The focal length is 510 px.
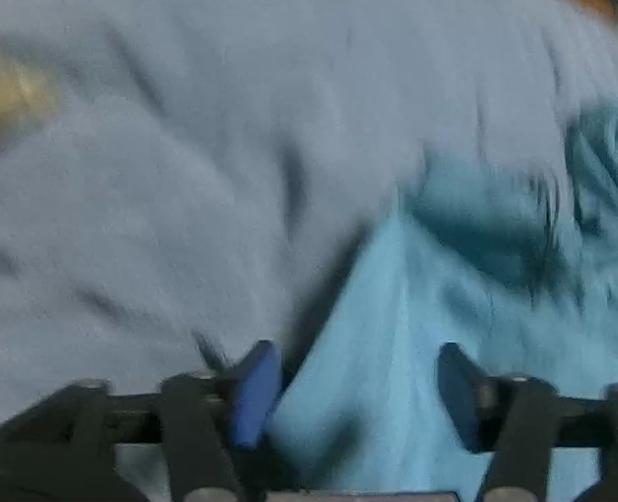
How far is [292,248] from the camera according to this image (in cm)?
30.2

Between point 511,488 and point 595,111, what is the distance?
588 millimetres

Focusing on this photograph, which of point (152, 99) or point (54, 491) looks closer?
point (54, 491)

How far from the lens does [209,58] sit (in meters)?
0.365

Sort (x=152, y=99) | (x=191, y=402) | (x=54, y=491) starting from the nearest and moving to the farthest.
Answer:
(x=54, y=491) < (x=191, y=402) < (x=152, y=99)

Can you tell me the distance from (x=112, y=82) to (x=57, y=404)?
0.994 ft

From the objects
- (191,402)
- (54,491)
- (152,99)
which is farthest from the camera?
(152,99)

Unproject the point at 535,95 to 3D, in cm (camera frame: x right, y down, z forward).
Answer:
(25.8, -17.8, 52.0)

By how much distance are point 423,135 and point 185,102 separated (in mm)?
190

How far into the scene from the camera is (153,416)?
0.299ft

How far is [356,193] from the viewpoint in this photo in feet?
1.092

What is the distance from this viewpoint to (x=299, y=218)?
31.4 cm

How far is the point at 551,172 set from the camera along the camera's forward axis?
45.0cm

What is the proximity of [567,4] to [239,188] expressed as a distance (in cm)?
86.2

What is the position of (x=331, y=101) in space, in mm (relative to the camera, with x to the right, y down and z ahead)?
(16, -116, 381)

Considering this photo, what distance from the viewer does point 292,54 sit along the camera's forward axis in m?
0.404

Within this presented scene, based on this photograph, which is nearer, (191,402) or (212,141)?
(191,402)

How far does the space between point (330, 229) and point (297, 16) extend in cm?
24.9

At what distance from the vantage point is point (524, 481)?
0.063 metres

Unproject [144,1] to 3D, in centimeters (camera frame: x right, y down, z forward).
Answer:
(-14.5, -20.9, 37.8)

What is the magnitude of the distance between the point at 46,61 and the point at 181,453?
338 mm

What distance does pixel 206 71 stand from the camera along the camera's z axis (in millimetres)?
359
